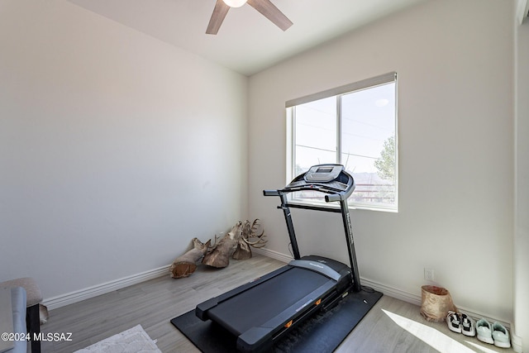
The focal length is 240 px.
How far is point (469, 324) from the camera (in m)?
1.91
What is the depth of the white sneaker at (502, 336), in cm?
177.7
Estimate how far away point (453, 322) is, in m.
1.97
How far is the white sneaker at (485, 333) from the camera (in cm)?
183.1
